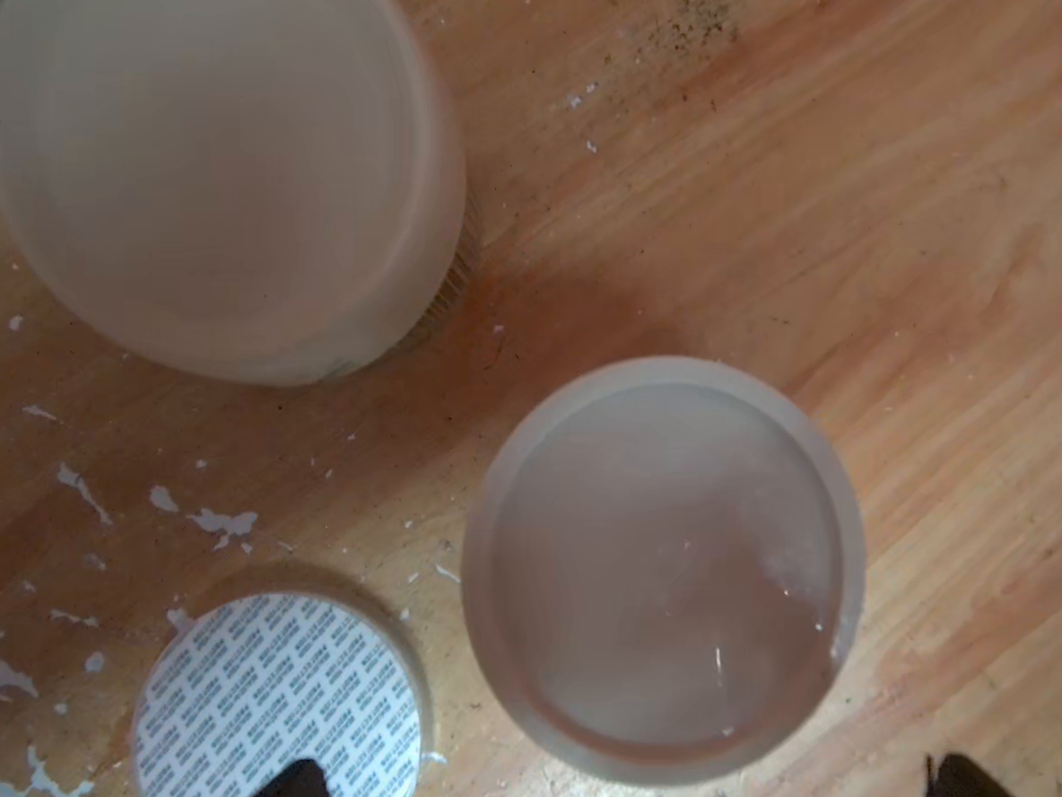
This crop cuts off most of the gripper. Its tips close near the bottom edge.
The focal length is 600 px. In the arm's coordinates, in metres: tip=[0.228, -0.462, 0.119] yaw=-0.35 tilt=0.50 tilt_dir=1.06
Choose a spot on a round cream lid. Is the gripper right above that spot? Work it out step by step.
Round cream lid: at (659, 569)
Spot straight below the gripper: (609, 704)
Offset right in the picture ≈ 0.010 m
Offset up in the picture ≈ 0.027 m
Picture right, in the arm's axes = (cos(yaw), sin(yaw)) = (cos(-0.35), sin(-0.35)) = (0.939, -0.343)
Picture up, in the arm's axes = (-sin(yaw), cos(yaw)) = (0.343, 0.939)
Move = offset right * picture right + offset up * picture up = 0.010 * (0.939, -0.343) + 0.027 * (0.343, 0.939) = (0.019, 0.022) m
New position = tip + move = (0.228, -0.462) + (0.019, 0.022) = (0.247, -0.440) m
Distance to move = sqrt(0.019^2 + 0.022^2) = 0.029 m
Lined up (within 0.02 m)? 0.029 >= 0.02, so no
